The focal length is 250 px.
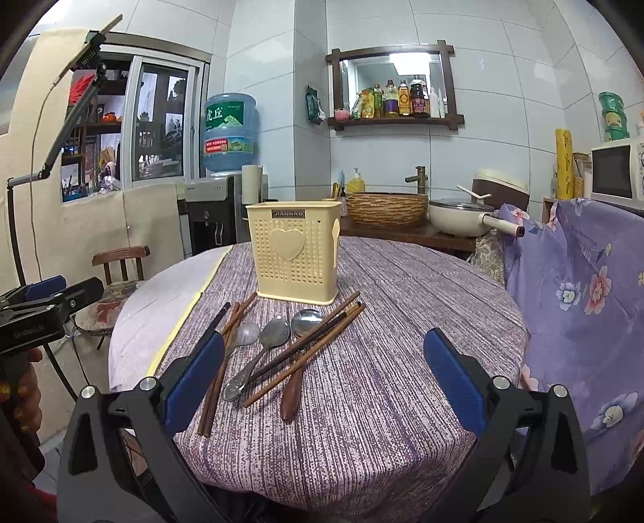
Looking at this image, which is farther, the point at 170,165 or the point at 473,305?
the point at 170,165

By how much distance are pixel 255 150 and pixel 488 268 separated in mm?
1180

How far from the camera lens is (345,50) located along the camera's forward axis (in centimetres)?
112.9

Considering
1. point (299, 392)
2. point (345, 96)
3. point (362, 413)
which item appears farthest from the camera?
point (345, 96)

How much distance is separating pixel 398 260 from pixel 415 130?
947 mm

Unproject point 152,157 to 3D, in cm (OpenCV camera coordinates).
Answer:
(-83.7, -50.6, 93.2)

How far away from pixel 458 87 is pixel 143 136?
1646mm

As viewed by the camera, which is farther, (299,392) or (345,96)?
(345,96)

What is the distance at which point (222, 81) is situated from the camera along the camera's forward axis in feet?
3.618

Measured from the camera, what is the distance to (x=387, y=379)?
8.74 inches

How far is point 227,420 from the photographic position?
17.0cm

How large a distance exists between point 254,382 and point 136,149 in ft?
3.944

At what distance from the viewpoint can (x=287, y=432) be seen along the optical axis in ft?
0.538

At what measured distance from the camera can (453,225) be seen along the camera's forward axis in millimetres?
813

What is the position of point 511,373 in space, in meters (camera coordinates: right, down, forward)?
(0.210, 0.126, 0.194)

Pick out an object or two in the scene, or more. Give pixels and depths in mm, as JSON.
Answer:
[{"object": "empty holder", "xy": [296, 257], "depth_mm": 372}, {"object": "table", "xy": [362, 422], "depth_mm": 173}]

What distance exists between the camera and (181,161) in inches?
42.28

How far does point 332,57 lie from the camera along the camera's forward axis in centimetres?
115.2
